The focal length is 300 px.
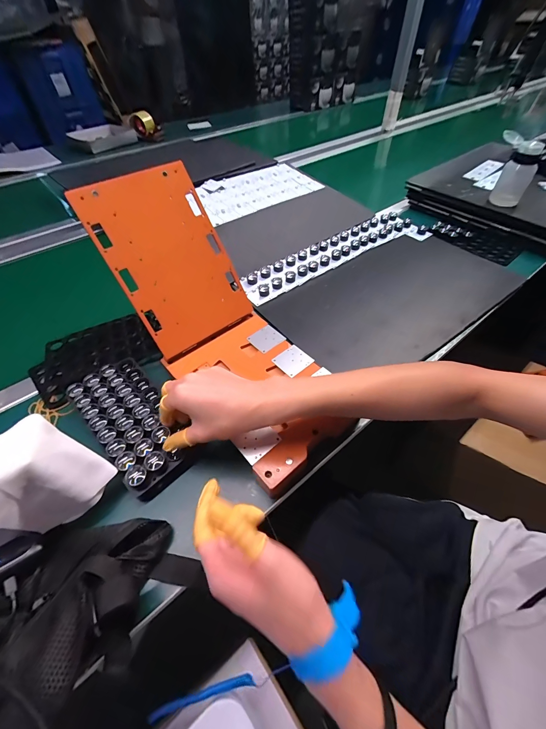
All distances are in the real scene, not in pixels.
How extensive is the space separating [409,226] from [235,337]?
530 mm

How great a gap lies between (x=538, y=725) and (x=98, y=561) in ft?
1.30

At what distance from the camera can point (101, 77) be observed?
1664 millimetres

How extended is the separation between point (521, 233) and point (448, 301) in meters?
0.27

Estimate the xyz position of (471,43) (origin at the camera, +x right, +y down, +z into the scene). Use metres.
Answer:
(0.807, -1.305, 1.228)

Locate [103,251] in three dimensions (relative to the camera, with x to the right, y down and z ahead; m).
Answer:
(-0.214, -0.143, 0.381)

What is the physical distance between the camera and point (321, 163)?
111.9 cm

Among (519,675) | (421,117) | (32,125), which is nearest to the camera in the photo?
(519,675)

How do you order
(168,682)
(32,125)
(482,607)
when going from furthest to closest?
(32,125) > (168,682) > (482,607)

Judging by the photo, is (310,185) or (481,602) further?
(310,185)

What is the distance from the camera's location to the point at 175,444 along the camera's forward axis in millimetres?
342

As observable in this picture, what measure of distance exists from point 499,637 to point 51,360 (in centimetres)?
66.7

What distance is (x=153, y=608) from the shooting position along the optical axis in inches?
11.49

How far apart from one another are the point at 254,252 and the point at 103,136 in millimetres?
977

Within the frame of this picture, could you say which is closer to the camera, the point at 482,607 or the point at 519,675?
the point at 519,675

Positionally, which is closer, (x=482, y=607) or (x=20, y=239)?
(x=482, y=607)

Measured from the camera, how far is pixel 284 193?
792mm

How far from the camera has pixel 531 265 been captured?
0.61 metres

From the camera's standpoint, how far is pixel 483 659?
0.29 meters

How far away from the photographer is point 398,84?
1.55 m

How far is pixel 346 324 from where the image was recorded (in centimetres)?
53.9

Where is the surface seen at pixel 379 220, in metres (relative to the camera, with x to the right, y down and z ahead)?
(0.256, -0.346, 0.725)

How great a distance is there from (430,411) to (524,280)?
452mm
